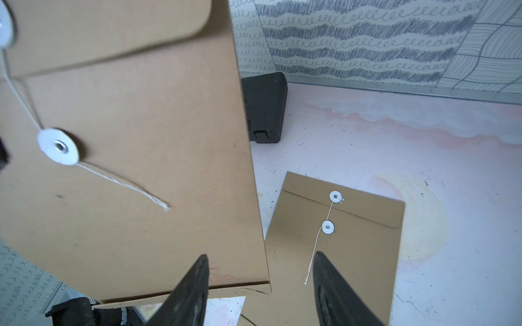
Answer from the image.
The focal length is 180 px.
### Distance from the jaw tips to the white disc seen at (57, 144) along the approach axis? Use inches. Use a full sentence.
Looking down the gripper's axis, the fingertips are behind the white disc seen at (57, 144) by 1.7 in.

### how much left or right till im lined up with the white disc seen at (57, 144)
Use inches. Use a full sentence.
With respect to the gripper tips, the lateral displacement of the white disc seen at (57, 144) is 5.1 in to the left.

